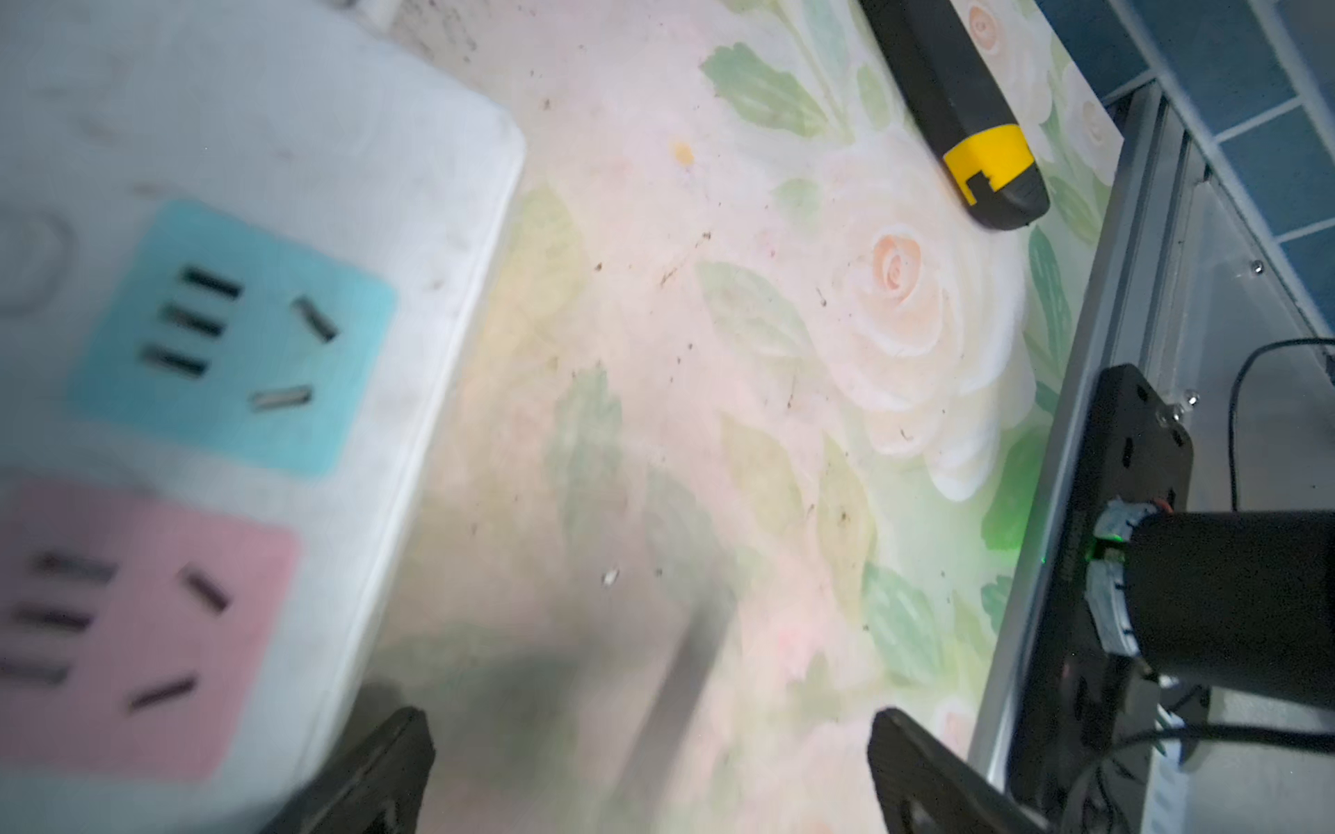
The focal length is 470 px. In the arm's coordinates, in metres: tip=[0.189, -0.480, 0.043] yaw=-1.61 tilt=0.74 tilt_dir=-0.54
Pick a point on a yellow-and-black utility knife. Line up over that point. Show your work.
Yellow-and-black utility knife: at (953, 107)
Going straight down, the gripper lands at: (613, 679)
Offset right in the image ~ 0.135 m
Offset up in the image ~ 0.190 m
Image right, in the arm's axes = (cos(yaw), sin(yaw)) = (cos(-1.61), sin(-1.61)) = (-0.039, -0.999)
Image up, in the arm's axes = (-sin(yaw), cos(yaw)) = (0.999, -0.039)
Move = offset right * image right + offset up * image up = 0.135 * (-0.039, -0.999) + 0.190 * (0.999, -0.039) = (0.185, -0.142) m
Goal = tip + move = (0.189, -0.480) + (0.185, -0.142) = (0.374, -0.622) m
Distance to move = sqrt(0.185**2 + (-0.142)**2) = 0.233 m
Lined up before moving (within 0.02 m)? 0.233 >= 0.02, so no
